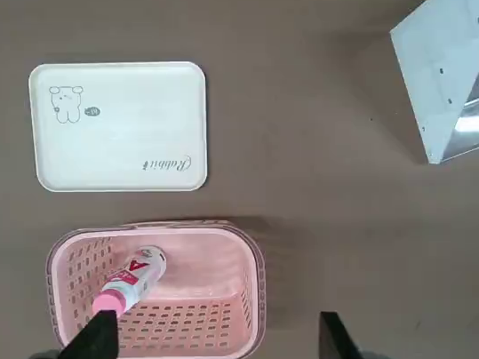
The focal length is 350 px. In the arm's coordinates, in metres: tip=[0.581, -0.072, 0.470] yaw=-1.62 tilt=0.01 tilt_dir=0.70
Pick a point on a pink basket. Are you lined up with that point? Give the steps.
Pink basket: at (251, 280)
Going straight down, the gripper lands at: (241, 202)
Gap right in the image ~ 0.016 m
Gap up in the image ~ -0.091 m
Image right, in the arm's axes = (cos(yaw), sin(yaw)) = (cos(-1.62), sin(-1.62)) = (-0.049, -0.999)
Image up, in the arm's axes = (-sin(yaw), cos(yaw)) = (0.999, -0.049)
Move = gap right * image right + gap up * image up = 0.016 * (-0.049, -0.999) + (-0.091) * (0.999, -0.049) = (-0.092, -0.012) m
Goal = tip + move = (0.581, -0.072) + (-0.092, -0.012) = (0.489, -0.084) m
Distance to move = sqrt((-0.092)**2 + (-0.012)**2) = 0.093 m
Lined up (within 0.02 m)? 0.093 >= 0.02, so no
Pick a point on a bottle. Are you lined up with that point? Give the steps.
Bottle: at (128, 282)
Going straight down, the gripper lands at: (241, 202)
Gap right in the image ~ -0.156 m
Gap up in the image ~ -0.096 m
Image right, in the arm's axes = (cos(yaw), sin(yaw)) = (cos(-1.62), sin(-1.62)) = (-0.049, -0.999)
Image up, in the arm's axes = (-sin(yaw), cos(yaw)) = (0.999, -0.049)
Move = gap right * image right + gap up * image up = -0.156 * (-0.049, -0.999) + (-0.096) * (0.999, -0.049) = (-0.088, 0.161) m
Goal = tip + move = (0.581, -0.072) + (-0.088, 0.161) = (0.493, 0.089) m
Distance to move = sqrt((-0.088)**2 + 0.161**2) = 0.183 m
Lined up (within 0.02 m)? 0.183 >= 0.02, so no
